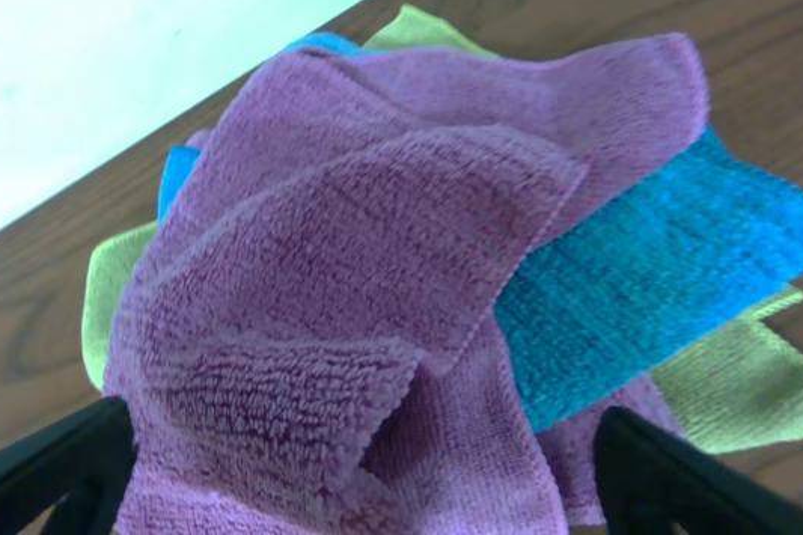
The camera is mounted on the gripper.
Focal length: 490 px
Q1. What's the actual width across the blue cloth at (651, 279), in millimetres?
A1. Best guess: 44mm.

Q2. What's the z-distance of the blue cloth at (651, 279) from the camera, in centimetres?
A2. That's 13.5cm.

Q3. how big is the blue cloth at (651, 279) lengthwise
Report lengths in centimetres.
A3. I make the blue cloth at (651, 279) about 9.3cm.

